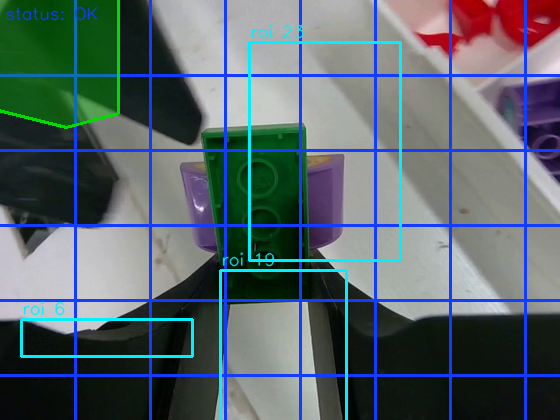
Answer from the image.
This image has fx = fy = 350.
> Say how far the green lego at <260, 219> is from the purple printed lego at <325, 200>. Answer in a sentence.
Taking depth into account, the green lego at <260, 219> and the purple printed lego at <325, 200> are 2.6 centimeters apart.
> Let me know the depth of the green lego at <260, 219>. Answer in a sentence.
The green lego at <260, 219> appears at a camera distance of 11.9 centimeters.
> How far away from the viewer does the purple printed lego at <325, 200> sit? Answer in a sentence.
The z-distance from the camera to the purple printed lego at <325, 200> is 12.9 centimeters.
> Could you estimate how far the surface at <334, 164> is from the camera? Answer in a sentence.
The distance from the camera to the surface at <334, 164> comes out to 12.6 centimeters.
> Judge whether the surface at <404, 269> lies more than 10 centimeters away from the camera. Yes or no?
Yes
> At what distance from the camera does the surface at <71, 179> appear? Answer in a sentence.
Along the camera's viewing axis, the surface at <71, 179> is 6.6 centimeters out.
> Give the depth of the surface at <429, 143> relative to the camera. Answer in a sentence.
Along the camera's viewing axis, the surface at <429, 143> is 24.3 centimeters out.
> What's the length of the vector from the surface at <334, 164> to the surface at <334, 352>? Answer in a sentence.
The surface at <334, 352> lies at a distance from the surface at <334, 164> of about 7.3 centimeters.
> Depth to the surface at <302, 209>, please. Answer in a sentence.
Seen from the camera, the surface at <302, 209> lies at a depth of 11.9 centimeters.
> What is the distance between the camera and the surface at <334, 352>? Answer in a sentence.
The camera is separated from the surface at <334, 352> by 6.9 centimeters.
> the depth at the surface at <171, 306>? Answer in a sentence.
Measured from the camera, the surface at <171, 306> is 8.6 centimeters away.
